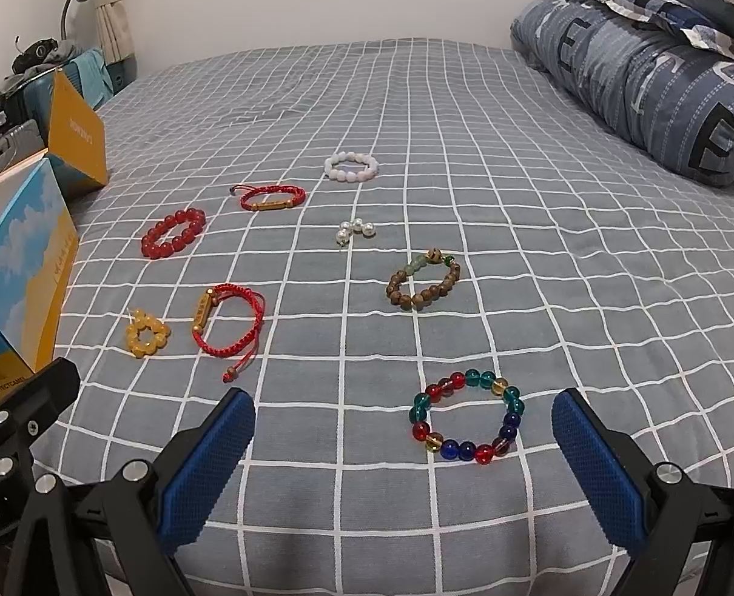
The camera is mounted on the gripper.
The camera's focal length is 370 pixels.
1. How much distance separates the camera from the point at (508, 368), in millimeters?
That's 222 mm.
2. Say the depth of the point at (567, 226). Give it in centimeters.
Roughly 32.9 cm from the viewpoint.
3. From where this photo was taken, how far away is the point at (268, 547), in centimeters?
It's about 14.9 cm away.
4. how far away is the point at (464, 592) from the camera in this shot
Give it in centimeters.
About 13.3 cm from the camera.
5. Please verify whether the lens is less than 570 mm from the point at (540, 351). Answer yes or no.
Yes.
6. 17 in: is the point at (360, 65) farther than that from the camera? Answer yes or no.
Yes.
